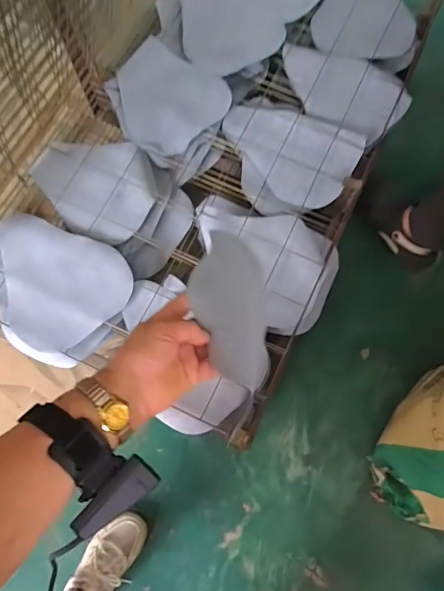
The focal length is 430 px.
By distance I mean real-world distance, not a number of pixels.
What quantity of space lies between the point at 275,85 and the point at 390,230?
478 millimetres

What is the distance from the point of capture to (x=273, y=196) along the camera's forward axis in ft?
3.232

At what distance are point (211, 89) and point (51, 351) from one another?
0.698m

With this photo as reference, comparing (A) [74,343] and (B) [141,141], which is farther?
(B) [141,141]

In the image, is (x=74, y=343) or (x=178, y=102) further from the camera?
(x=178, y=102)

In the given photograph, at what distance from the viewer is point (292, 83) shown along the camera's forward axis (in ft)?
3.601

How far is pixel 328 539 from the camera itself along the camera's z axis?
3.175ft

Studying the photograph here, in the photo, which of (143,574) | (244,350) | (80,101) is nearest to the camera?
(244,350)

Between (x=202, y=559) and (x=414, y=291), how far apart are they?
81.7 centimetres

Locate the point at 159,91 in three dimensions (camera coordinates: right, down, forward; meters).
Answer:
(-0.147, -0.479, 1.009)

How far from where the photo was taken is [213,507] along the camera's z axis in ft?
3.214

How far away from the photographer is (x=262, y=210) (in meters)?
0.991

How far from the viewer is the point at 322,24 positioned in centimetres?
110.7

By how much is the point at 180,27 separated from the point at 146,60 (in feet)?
0.542

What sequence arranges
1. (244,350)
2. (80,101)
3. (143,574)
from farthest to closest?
(80,101) → (143,574) → (244,350)

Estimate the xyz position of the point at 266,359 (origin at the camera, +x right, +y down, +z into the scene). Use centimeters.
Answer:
(8.9, 12.7, 85.8)

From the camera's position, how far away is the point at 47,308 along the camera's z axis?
0.876m

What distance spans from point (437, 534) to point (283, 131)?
0.964m

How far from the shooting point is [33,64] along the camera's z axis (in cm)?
81.5

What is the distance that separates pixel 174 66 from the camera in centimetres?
101.9

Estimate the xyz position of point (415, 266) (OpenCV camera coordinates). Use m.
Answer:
(0.492, -0.075, 1.097)

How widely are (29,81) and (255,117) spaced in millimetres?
485
